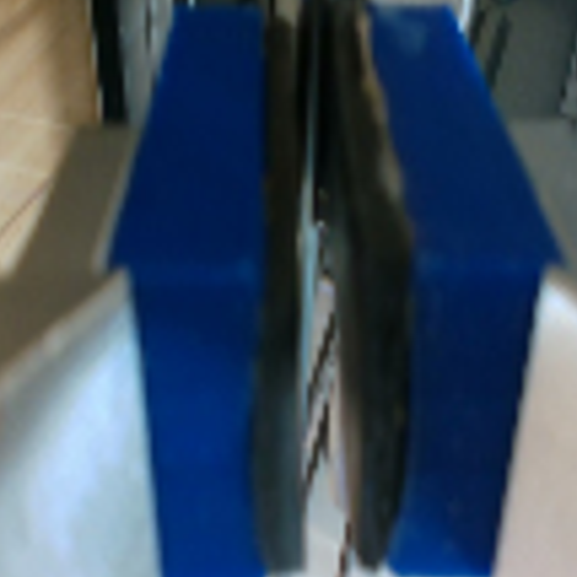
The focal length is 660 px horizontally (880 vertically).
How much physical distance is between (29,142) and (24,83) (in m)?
0.015

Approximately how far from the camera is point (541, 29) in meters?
0.326

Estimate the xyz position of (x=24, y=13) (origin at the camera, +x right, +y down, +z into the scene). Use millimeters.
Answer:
(-79, -62, 201)

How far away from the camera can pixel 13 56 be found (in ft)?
0.658

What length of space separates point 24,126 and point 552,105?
222mm

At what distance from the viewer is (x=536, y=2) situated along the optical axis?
337 mm

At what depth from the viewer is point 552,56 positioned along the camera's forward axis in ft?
1.037

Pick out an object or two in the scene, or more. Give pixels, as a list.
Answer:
- thin dark bar (342, 568)

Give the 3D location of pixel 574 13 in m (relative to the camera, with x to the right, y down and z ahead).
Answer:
(0.141, -0.102, 0.330)

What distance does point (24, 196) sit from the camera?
0.218 metres

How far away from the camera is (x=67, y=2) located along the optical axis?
0.217 meters

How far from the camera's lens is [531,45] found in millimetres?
321

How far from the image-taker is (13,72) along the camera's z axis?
0.662 ft
